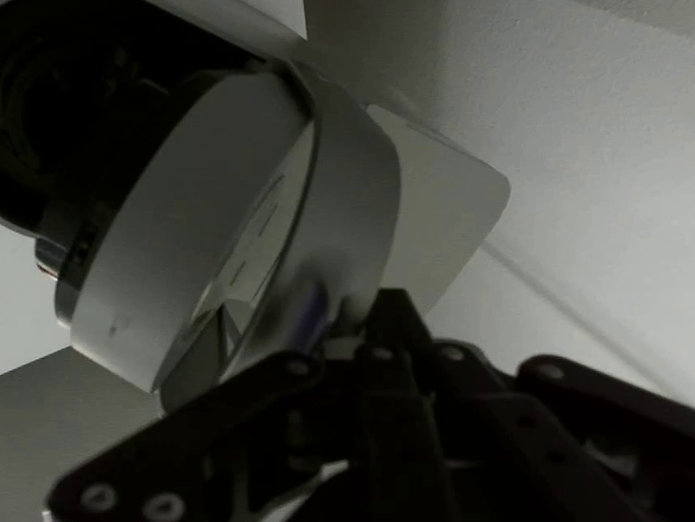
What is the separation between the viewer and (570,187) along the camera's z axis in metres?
0.619

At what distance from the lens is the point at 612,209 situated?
0.582 meters

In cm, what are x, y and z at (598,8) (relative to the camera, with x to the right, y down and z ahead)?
(20.3, -20.6, 51.6)

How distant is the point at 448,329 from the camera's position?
0.952 metres

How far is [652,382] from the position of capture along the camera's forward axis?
0.617 m

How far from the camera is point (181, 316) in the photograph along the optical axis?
152mm

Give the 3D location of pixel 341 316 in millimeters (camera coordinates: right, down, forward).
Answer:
(-2, 14, 155)

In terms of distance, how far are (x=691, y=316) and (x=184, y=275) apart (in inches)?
20.51

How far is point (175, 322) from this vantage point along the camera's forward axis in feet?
0.500

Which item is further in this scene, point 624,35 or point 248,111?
point 624,35

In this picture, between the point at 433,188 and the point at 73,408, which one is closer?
the point at 433,188

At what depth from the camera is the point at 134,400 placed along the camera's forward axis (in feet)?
3.306

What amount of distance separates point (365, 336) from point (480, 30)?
0.578 metres

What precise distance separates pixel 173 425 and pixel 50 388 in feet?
3.554

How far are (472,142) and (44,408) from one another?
2.745 feet

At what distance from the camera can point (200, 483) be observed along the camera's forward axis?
0.291 ft

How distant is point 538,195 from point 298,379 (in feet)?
1.946

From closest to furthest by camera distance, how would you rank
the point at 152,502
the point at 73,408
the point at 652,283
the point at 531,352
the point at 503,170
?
the point at 152,502 < the point at 652,283 < the point at 503,170 < the point at 531,352 < the point at 73,408

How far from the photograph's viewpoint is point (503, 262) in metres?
0.760

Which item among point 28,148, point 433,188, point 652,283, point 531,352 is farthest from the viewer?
point 531,352

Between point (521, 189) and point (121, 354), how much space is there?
589 millimetres

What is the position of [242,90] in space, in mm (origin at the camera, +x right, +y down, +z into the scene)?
(-30, -48, 166)
